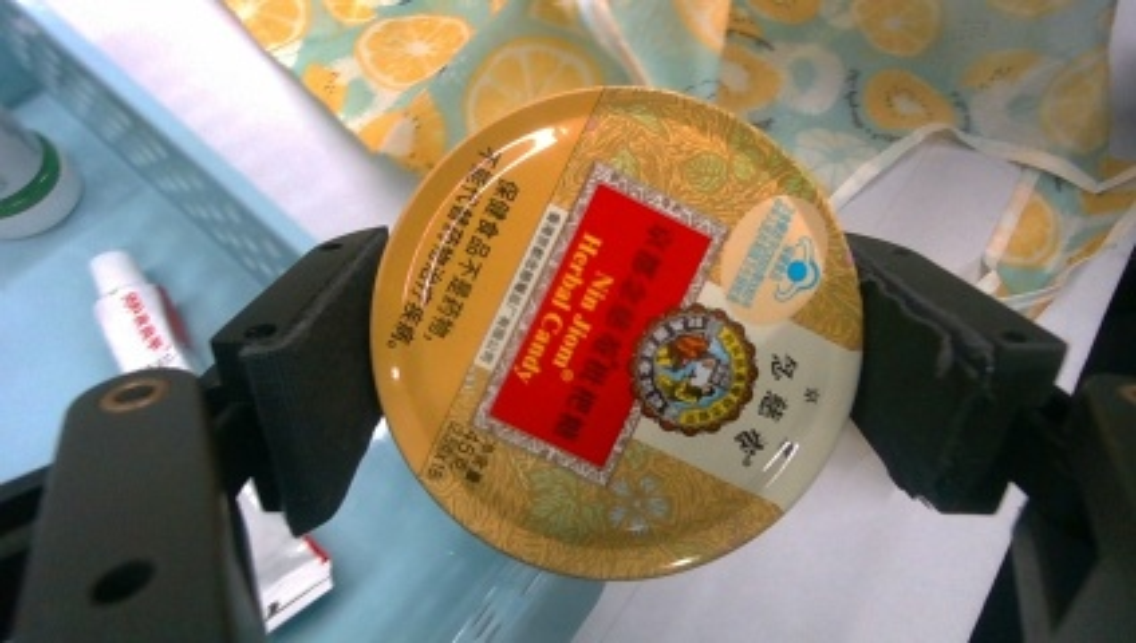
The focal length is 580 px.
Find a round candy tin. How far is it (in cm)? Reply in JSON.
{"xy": [617, 304], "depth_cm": 7.7}
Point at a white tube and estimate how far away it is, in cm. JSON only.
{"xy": [132, 314], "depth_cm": 18.7}
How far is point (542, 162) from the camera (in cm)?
7.8
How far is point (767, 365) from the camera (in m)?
0.078
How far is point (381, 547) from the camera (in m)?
0.193
